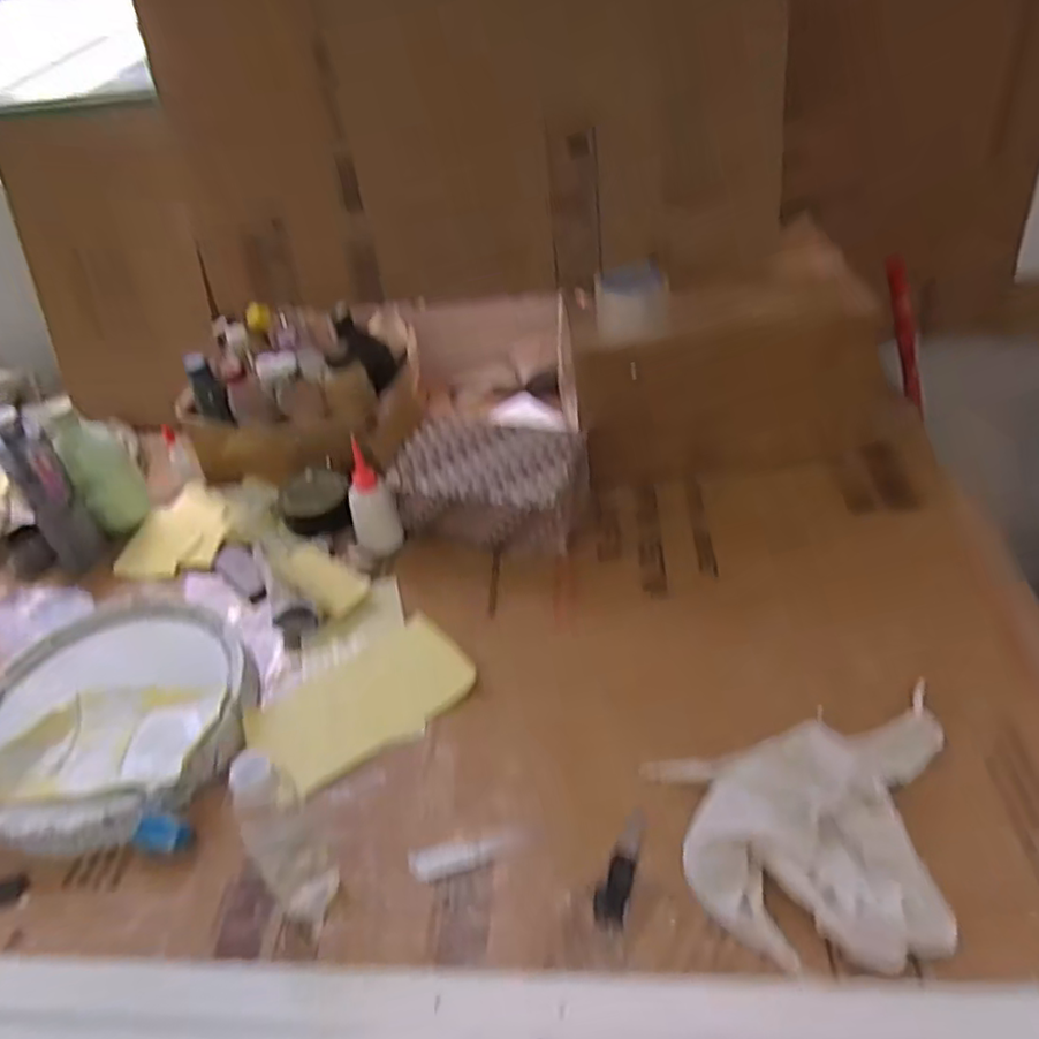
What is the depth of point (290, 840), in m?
0.565
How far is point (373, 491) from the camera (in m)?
0.913
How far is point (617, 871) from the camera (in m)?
0.632
